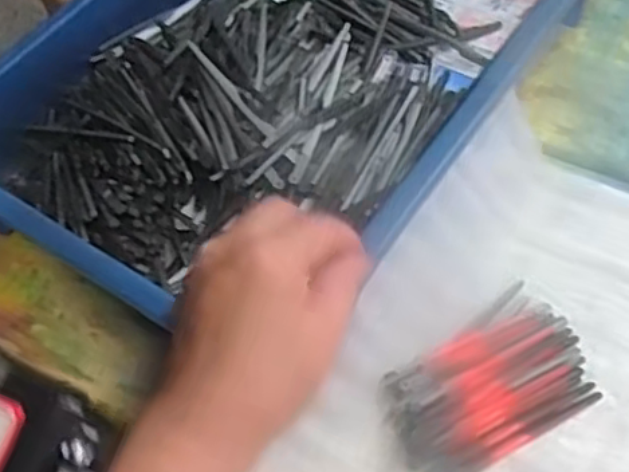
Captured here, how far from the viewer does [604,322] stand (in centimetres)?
45.4

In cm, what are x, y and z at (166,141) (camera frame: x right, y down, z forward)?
(-8.9, -5.7, 48.0)

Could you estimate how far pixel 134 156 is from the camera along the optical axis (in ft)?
1.57

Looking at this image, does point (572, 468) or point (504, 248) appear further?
point (504, 248)

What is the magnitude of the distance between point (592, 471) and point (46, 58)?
411 millimetres

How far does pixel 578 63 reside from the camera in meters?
0.56

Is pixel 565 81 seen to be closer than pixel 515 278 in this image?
No

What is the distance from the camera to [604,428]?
420mm

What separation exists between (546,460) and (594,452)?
0.03 m

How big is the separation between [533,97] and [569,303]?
0.538 ft

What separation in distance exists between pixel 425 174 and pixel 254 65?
0.14 metres

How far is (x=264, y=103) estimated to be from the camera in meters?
0.49

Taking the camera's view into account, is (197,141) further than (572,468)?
Yes

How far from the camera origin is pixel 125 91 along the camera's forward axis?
1.681 feet

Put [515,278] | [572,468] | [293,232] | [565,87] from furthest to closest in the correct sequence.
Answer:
[565,87], [515,278], [572,468], [293,232]

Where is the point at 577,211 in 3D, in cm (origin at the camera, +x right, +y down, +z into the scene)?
(16.1, -1.5, 49.0)

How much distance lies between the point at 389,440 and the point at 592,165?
22.5 cm

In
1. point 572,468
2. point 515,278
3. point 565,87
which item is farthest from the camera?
point 565,87

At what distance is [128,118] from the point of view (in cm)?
49.8

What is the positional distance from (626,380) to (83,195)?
0.33 metres

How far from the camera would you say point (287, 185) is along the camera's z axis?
467mm

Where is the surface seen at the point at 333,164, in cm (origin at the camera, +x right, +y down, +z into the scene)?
(1.1, -4.3, 47.8)

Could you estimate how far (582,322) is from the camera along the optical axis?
45.4cm
